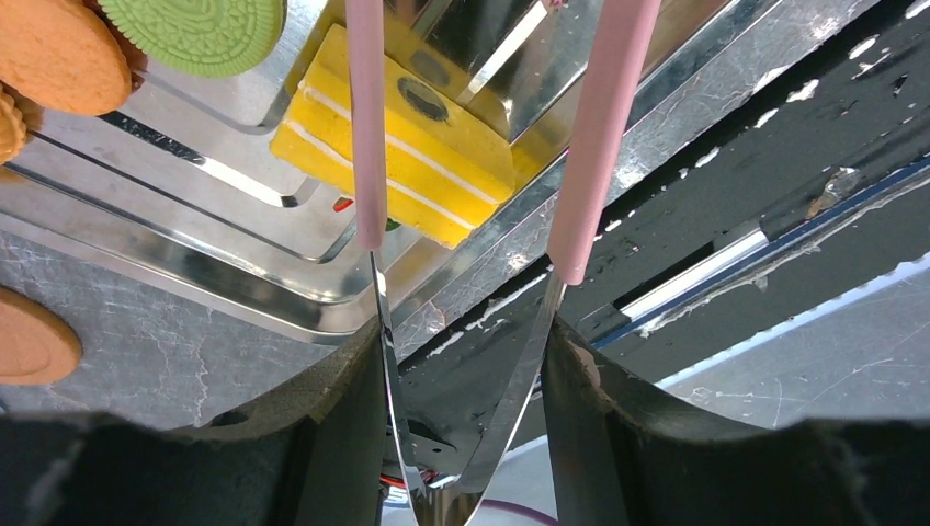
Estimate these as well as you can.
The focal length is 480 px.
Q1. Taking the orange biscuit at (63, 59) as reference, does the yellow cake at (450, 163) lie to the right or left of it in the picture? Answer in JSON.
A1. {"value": "right"}

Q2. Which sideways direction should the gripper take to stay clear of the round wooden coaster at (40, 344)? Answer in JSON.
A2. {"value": "right"}

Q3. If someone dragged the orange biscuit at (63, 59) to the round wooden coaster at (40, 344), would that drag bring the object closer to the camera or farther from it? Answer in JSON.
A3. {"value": "farther"}

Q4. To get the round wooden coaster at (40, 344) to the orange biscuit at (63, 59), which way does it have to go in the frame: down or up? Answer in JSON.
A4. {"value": "up"}

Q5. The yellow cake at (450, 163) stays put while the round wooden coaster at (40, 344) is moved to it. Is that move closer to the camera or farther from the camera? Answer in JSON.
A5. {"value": "closer"}

